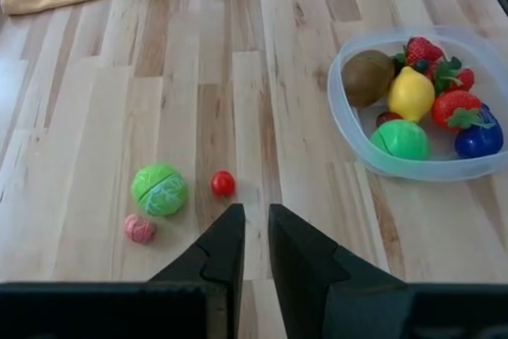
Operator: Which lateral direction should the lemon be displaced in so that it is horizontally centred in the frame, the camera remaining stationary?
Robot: left
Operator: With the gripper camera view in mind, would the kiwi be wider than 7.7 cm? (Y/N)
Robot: N.
